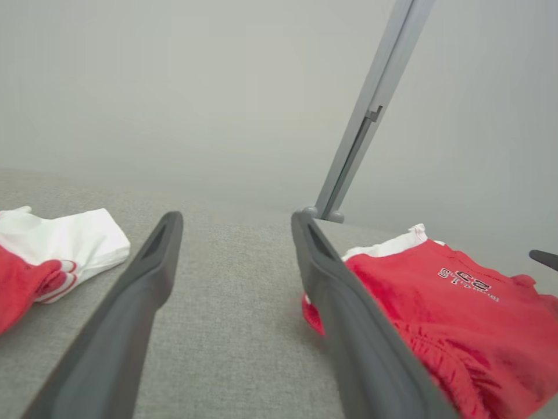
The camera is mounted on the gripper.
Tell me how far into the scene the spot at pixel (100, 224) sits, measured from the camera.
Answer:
231 millimeters
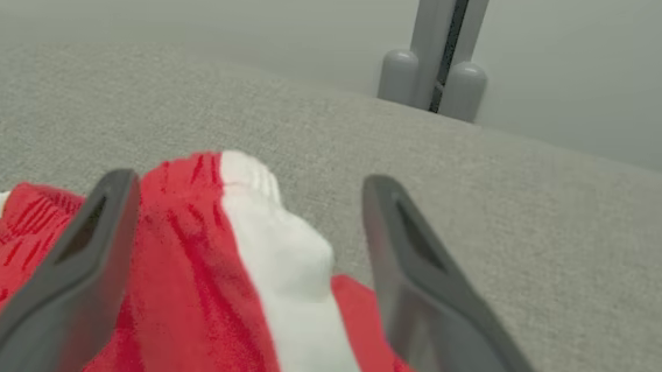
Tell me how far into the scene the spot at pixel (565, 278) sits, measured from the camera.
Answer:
263 millimeters
